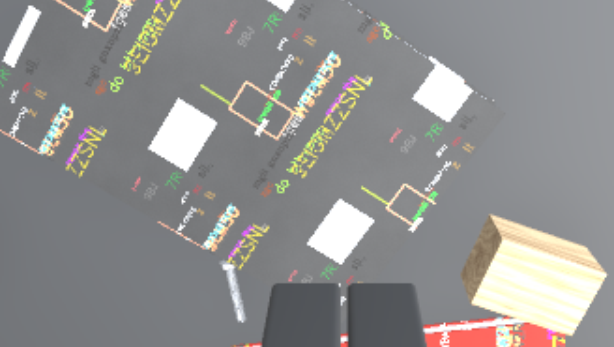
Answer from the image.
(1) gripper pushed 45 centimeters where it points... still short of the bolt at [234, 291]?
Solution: no
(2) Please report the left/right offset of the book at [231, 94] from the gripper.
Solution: left 5.1 centimeters
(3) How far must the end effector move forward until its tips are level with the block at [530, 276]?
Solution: 19.9 centimeters
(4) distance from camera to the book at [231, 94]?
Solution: 30.1 centimeters
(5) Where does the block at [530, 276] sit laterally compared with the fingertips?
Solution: right 9.2 centimeters
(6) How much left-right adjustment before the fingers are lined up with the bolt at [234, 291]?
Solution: left 5.8 centimeters
